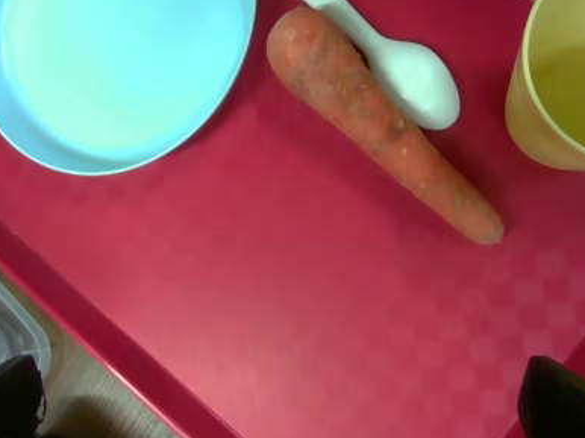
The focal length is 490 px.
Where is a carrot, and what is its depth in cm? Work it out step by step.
Position in the image: (320, 68)
Edges: (281, 20), (461, 232)
Size in pixels = √((461 − 281)² + (232 − 20)²) = 278 px
Real size ≈ 13.2 cm
Depth = focal length × real size ÷ size in pixels = 490 × 13.2 ÷ 278 = 23.3 cm
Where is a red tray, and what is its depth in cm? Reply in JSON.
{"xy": [323, 334], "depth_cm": 25.8}
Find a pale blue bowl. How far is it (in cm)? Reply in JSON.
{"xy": [111, 17], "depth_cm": 29.3}
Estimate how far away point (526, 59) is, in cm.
15.9
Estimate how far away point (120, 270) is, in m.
0.288
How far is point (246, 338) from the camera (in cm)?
26.8
